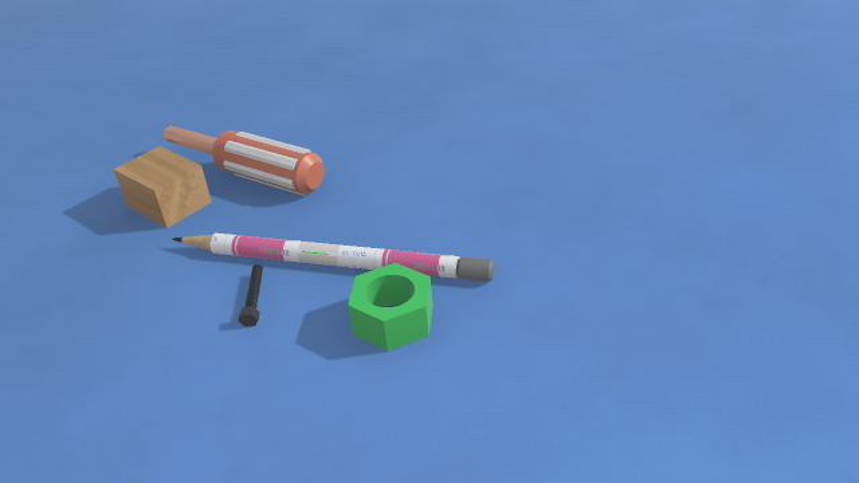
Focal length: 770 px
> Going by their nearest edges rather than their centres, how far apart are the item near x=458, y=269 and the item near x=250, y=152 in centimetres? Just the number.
3.3
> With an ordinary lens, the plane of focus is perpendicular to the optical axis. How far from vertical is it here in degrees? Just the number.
37
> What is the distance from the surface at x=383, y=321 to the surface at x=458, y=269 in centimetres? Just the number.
4.2
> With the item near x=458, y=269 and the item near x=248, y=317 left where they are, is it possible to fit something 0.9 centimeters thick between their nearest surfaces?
no
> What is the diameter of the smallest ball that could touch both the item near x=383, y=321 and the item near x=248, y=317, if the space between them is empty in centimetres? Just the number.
3.3
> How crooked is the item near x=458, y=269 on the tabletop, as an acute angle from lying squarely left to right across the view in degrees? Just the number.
14
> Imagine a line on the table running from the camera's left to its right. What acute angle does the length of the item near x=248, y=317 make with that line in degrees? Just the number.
86
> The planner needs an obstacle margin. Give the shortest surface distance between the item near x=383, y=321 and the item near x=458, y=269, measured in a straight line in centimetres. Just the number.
0.8
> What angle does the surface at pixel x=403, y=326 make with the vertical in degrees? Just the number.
0
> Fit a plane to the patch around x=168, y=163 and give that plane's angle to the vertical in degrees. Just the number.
90
